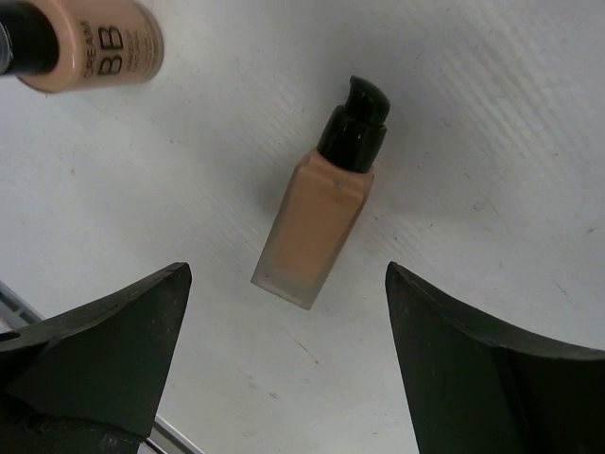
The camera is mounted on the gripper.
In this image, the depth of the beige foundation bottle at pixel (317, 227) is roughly 0.155 m.
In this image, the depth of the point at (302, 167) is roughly 0.153 m.
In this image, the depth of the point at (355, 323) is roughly 0.210 m.
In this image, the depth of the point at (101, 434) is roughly 0.087 m.
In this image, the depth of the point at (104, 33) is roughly 0.136 m.
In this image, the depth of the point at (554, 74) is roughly 0.138 m.
